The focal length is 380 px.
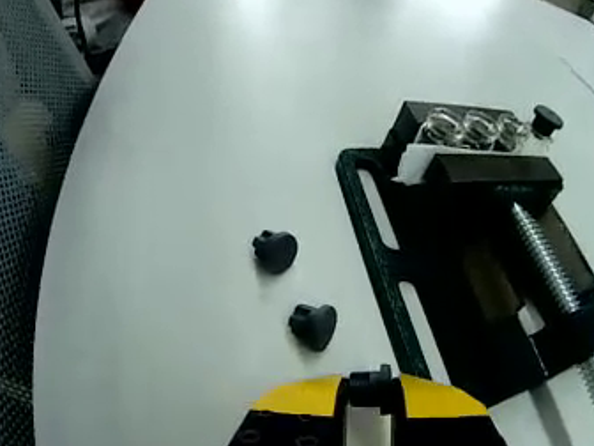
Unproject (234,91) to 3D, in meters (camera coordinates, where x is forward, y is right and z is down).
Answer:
(0.246, -0.045, -0.089)

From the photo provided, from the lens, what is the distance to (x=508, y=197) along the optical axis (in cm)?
15.8

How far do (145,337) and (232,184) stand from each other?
8.9 centimetres

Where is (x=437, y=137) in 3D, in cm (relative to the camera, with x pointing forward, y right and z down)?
(16.3, 6.5, -4.0)

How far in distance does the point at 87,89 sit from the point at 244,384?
23.5 centimetres

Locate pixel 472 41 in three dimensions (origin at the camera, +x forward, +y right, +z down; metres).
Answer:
(0.379, 0.207, -0.220)

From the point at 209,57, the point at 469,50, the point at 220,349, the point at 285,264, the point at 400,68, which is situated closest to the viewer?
the point at 220,349

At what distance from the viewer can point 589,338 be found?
10.9 cm

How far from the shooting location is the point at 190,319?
0.487ft

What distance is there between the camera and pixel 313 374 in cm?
14.0

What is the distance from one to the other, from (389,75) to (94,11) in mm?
844

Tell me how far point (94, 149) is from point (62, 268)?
7.9 centimetres

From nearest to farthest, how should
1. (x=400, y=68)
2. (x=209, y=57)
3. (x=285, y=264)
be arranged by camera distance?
(x=285, y=264) < (x=209, y=57) < (x=400, y=68)

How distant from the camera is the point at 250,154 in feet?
0.686

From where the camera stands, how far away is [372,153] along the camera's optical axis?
0.693ft

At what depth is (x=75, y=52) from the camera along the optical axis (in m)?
0.224

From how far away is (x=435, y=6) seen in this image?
445 millimetres

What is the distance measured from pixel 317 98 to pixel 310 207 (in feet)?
0.325

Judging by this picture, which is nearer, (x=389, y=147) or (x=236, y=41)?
(x=389, y=147)

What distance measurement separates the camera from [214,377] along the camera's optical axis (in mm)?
135

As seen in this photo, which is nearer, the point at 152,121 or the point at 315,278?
the point at 315,278

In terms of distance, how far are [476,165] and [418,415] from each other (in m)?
0.119

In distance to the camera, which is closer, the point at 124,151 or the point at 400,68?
the point at 124,151
